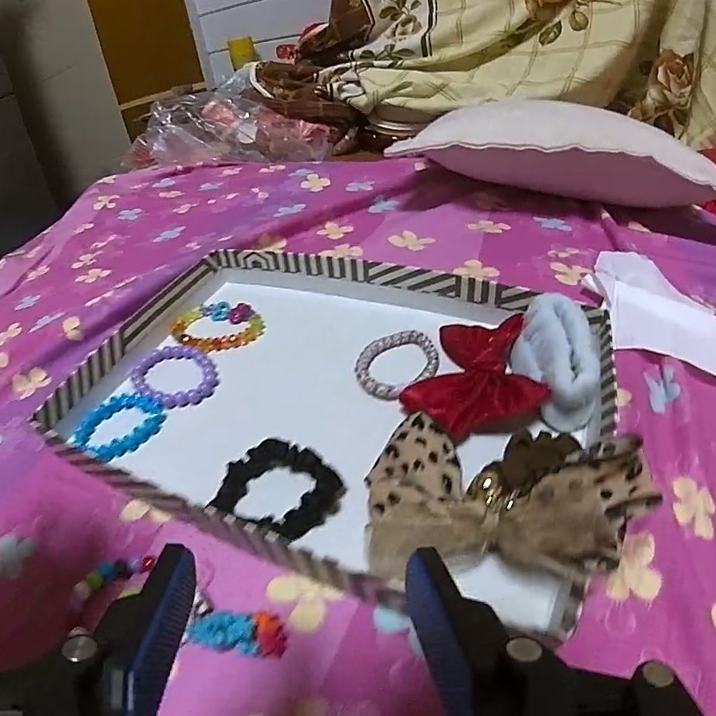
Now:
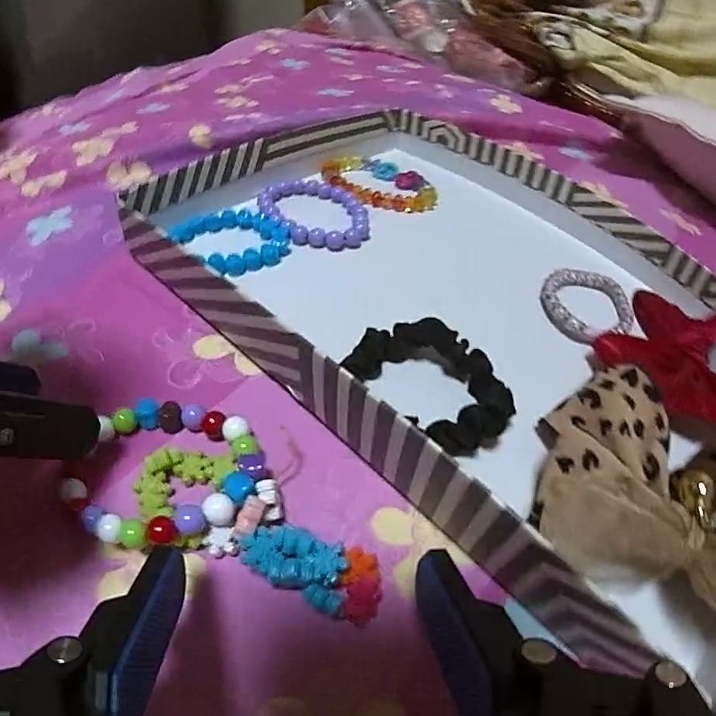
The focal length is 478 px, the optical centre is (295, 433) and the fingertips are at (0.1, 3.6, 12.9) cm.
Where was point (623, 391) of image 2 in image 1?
[414, 436]
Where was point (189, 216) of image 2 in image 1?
[86, 412]
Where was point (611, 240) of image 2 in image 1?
[411, 293]
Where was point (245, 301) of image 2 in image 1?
[139, 481]
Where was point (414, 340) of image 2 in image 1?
[262, 459]
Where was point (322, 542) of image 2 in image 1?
[237, 614]
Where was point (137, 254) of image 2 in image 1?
[60, 455]
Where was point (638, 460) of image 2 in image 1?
[435, 482]
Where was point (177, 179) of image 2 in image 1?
[67, 388]
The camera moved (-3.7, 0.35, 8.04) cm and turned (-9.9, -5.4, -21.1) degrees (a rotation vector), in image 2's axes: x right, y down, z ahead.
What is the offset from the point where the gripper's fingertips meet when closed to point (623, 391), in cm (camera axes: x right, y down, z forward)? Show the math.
In image 1: (414, 436)
Lens distortion: too large to triangulate
Depth ~ 14.4 cm
Right of the camera ~ 12.0 cm
Down from the camera ~ -1.5 cm
Offset = (right, down, depth) - fingertips = (12.0, -1.5, 14.4) - (0.1, 3.6, 12.9) = (11.9, -5.1, 1.5) cm
Between the fingers? no
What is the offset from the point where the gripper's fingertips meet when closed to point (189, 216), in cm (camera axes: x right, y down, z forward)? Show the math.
In image 1: (86, 412)
Lens distortion: too large to triangulate
Depth ~ 24.7 cm
Right of the camera ~ -6.0 cm
Down from the camera ~ -12.3 cm
Offset = (right, down, depth) - fingertips = (-6.0, -12.3, 24.7) - (0.1, 3.6, 12.9) = (-6.1, -15.9, 11.8) cm
Between the fingers? no
